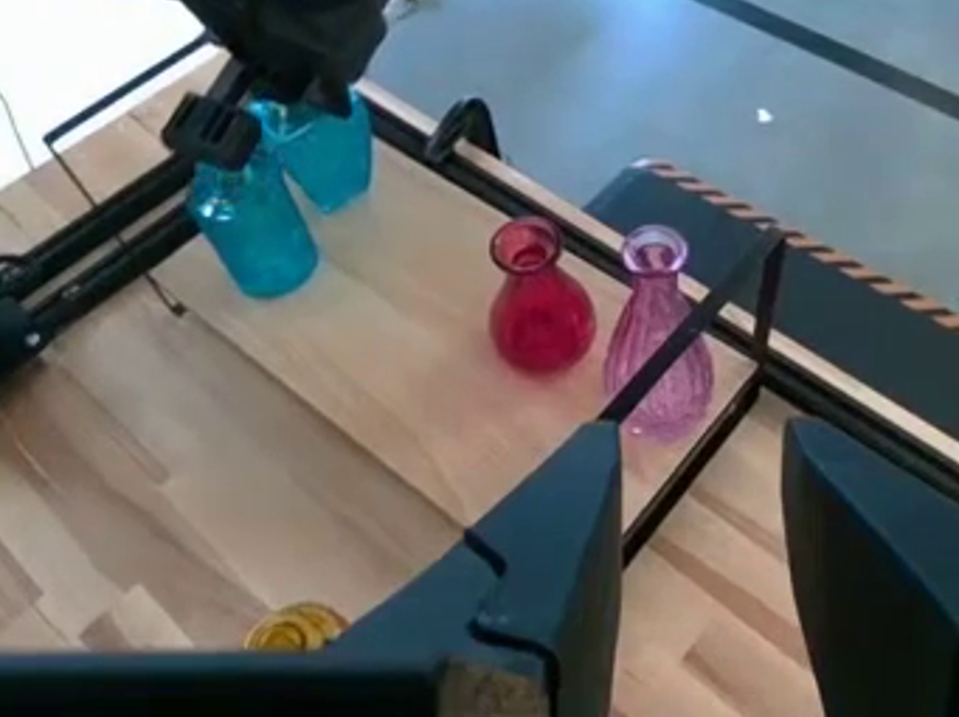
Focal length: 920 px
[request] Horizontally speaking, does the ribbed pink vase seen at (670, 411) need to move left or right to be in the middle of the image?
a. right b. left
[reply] b
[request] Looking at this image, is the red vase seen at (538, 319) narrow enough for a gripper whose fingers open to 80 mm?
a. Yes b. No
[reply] a
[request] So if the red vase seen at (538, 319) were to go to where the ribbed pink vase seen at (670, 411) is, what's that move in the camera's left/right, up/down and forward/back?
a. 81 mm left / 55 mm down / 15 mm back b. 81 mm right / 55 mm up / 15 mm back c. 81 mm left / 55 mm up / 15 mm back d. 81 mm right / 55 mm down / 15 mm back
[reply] d
